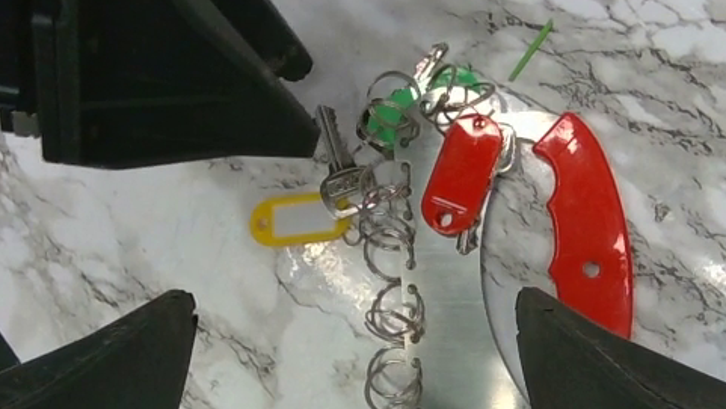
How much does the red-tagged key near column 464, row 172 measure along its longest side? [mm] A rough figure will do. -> 49
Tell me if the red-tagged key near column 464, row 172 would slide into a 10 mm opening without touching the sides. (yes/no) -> no
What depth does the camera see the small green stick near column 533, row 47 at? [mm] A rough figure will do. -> 234
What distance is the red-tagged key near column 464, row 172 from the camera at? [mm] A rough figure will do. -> 231
